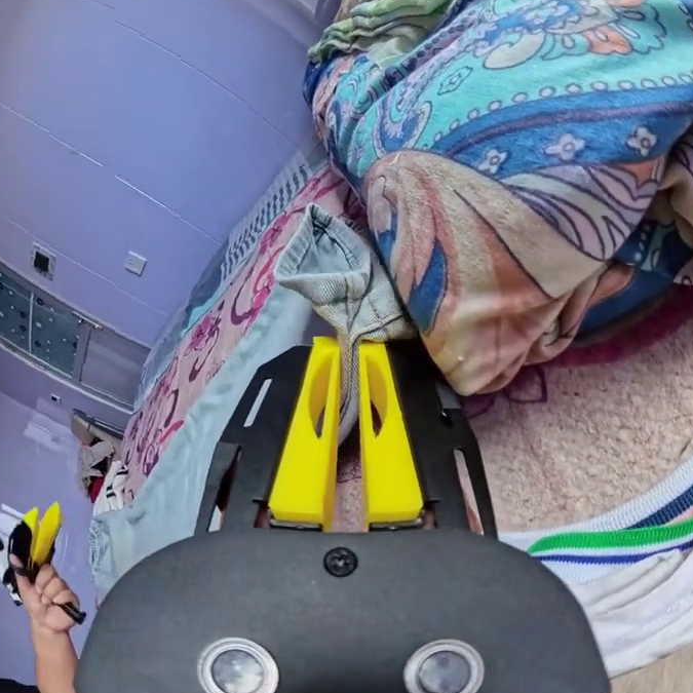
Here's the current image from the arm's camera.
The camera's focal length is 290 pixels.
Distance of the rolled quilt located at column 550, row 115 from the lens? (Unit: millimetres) 56
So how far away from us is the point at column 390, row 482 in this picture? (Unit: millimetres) 66
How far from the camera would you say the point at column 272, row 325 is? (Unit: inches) 14
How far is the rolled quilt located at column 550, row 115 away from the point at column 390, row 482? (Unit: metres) 0.11
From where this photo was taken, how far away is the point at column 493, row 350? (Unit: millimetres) 97
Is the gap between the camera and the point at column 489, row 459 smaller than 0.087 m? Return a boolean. False
